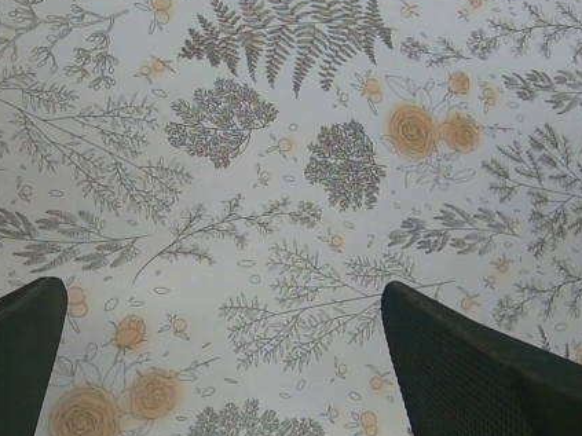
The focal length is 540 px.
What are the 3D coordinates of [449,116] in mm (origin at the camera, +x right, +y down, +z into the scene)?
(114, -74, 410)

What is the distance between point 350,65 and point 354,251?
0.426 ft

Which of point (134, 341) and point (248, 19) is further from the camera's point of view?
point (248, 19)

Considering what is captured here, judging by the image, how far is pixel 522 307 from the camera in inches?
16.19

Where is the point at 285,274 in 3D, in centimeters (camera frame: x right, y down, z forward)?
(-0.4, 3.6, 34.8)

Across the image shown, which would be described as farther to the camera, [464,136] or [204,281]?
[464,136]

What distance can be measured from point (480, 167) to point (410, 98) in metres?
0.073

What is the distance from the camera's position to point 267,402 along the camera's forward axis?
0.332 meters

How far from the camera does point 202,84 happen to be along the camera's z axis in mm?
344

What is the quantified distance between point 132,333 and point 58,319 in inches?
6.90

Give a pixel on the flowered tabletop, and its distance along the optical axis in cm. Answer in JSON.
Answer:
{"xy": [249, 99], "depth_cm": 35.4}

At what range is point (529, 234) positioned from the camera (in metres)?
0.422

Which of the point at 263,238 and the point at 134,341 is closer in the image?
the point at 134,341

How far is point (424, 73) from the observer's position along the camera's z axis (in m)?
0.407

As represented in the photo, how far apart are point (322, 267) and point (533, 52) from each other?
0.249 meters

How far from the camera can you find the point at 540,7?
45.5cm

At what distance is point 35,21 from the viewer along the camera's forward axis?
310 mm

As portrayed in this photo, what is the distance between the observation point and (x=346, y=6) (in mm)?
390
